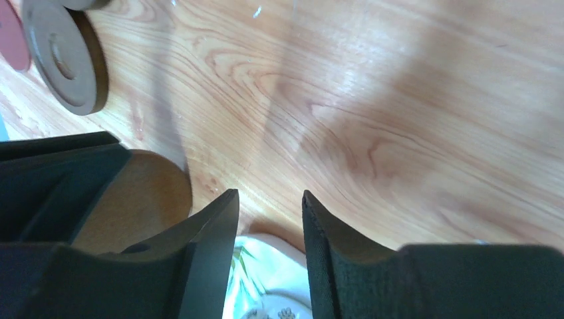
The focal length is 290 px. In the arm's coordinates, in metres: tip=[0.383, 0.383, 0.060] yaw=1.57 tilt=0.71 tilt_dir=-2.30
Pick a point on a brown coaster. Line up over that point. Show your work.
Brown coaster: pixel (63, 43)
Where the gripper would land: (302, 168)
Offset right in the image ~ -0.234 m
Offset up in the image ~ 0.068 m
Image right, in the arm's axes = (cos(yaw), sin(yaw)) = (cos(1.57), sin(1.57)) = (0.001, 1.000)
Image up, in the arm's axes = (-sin(yaw), cos(yaw)) = (-1.000, 0.001)
Move = offset right * image right + offset up * image up = -0.234 * (0.001, 1.000) + 0.068 * (-1.000, 0.001) = (-0.068, -0.234) m
Target = tip + move = (0.383, 0.383) + (-0.068, -0.234) = (0.315, 0.149) m
Length of the move = sqrt((-0.068)**2 + (-0.234)**2) = 0.244 m
Lined up already (within 0.02 m)? 0.244 >= 0.02, so no
